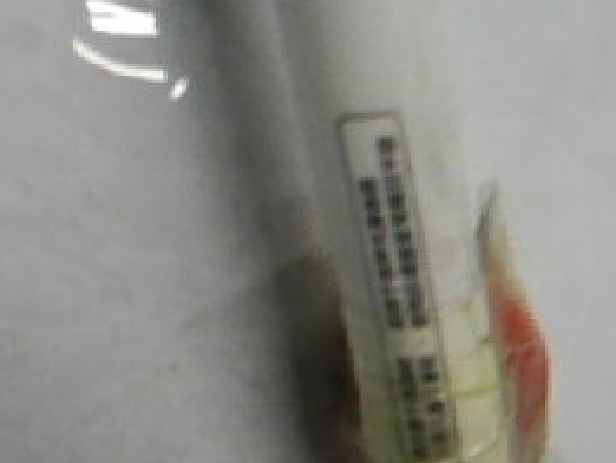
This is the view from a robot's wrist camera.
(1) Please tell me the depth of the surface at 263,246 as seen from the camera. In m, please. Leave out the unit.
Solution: 0.147
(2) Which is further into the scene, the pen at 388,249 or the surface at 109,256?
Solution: surface at 109,256
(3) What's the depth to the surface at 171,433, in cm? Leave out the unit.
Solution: 14.9
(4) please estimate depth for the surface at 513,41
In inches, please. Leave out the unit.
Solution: 5.9
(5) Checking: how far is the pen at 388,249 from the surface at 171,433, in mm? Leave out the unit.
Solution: 47
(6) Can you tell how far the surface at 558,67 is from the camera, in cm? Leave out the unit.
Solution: 15.5
